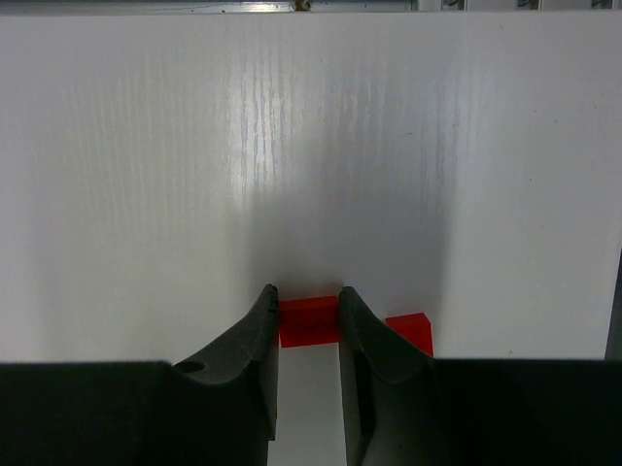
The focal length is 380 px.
distance the small red lego at (309, 325) to the surface at (488, 317)	7.4 cm
the small red lego at (309, 325) depth from viewpoint	14.4 cm
depth reading for the surface at (252, 297)	15.2 cm
range the surface at (92, 345) to the surface at (155, 305)	3.2 cm
depth reading for the surface at (310, 150)	14.1 cm
measured distance the surface at (528, 279) to the surface at (310, 150)	10.1 cm
est. distance the surface at (252, 297) to the surface at (332, 293)	3.2 cm
measured depth of the surface at (92, 345)	15.6 cm
